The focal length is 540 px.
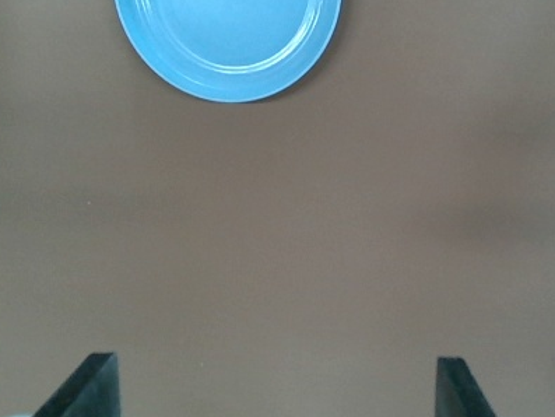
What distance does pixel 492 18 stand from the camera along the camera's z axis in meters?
0.457

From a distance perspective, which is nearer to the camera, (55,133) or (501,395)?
(55,133)

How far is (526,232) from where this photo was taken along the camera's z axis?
0.523 m

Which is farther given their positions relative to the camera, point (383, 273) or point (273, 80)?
point (383, 273)

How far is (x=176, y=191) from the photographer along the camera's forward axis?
555 millimetres

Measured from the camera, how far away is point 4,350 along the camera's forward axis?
65.3cm

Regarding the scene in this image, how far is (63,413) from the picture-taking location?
0.125 m

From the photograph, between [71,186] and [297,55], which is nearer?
[297,55]

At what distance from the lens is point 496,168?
1.654 feet

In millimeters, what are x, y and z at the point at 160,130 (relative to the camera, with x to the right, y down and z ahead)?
(-114, -76, 535)

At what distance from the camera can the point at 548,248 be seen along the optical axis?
0.526 meters

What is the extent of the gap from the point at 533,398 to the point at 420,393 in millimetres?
125

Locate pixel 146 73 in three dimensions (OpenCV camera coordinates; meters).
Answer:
(-0.124, -0.129, 0.517)

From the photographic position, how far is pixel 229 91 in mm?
498

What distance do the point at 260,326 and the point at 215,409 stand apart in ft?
0.412

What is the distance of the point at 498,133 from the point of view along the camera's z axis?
1.614 ft

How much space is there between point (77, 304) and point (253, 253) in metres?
0.209

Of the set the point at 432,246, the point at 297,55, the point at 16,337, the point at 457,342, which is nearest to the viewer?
the point at 297,55

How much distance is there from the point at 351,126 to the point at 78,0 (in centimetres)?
27.9

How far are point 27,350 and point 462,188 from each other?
0.516 meters

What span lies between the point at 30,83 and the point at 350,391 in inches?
18.30

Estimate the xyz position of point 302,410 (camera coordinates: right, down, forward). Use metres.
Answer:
(0.030, 0.230, 0.631)

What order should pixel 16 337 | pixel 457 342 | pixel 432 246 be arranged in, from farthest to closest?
pixel 16 337, pixel 457 342, pixel 432 246
